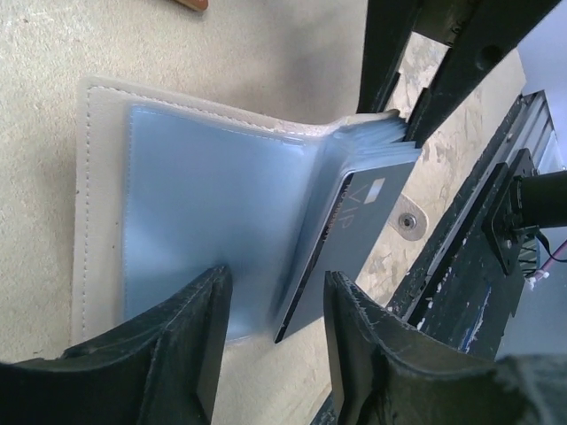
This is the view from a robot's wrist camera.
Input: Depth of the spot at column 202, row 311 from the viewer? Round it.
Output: ~0.11 m
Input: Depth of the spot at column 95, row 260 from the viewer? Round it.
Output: ~0.13 m
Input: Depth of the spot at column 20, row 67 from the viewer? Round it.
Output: ~0.13 m
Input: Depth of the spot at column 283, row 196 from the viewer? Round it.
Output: ~0.13 m
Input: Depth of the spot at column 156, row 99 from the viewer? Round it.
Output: ~0.11 m
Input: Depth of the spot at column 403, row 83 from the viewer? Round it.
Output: ~0.31 m
